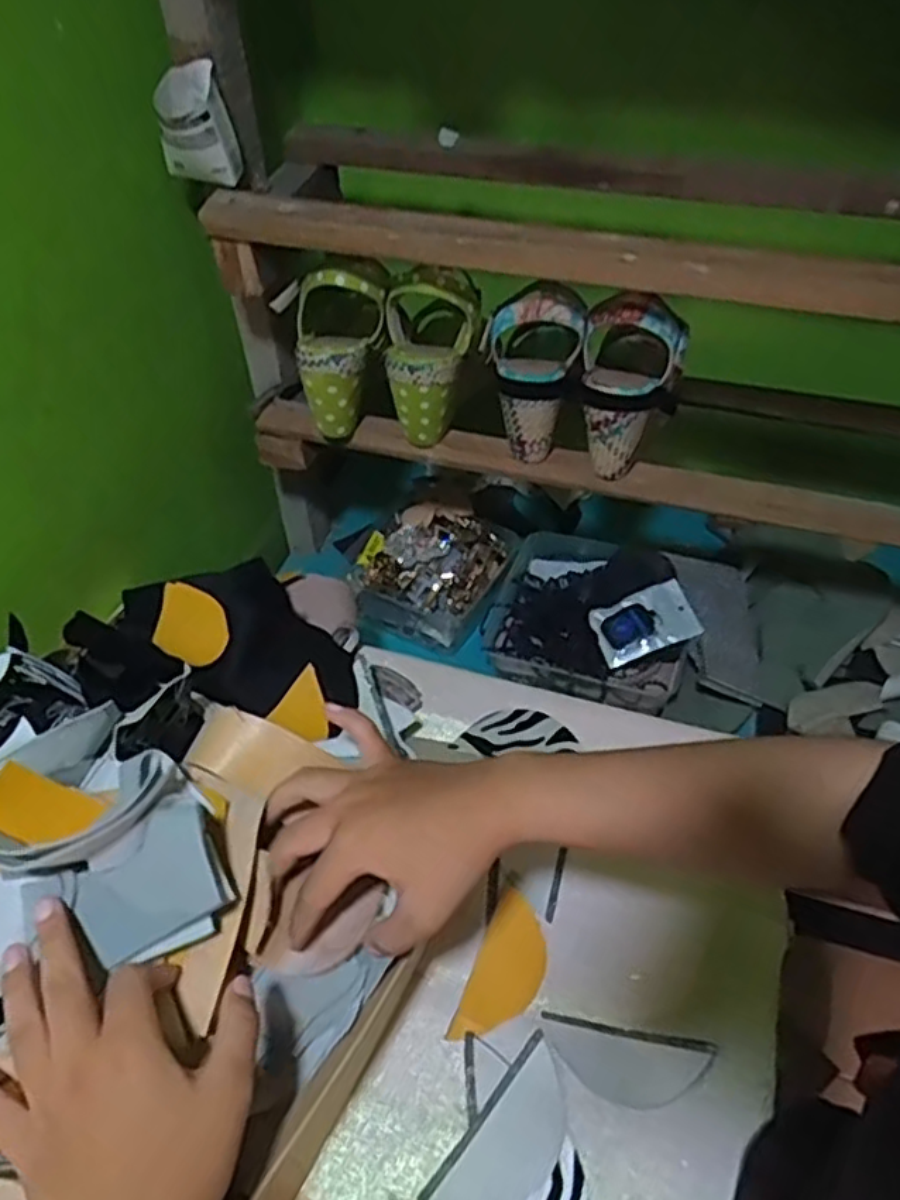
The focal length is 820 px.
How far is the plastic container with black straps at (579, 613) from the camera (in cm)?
87.6
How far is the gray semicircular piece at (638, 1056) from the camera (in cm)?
51.8
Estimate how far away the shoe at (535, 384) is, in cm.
69.0
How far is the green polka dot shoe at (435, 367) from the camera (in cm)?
71.1
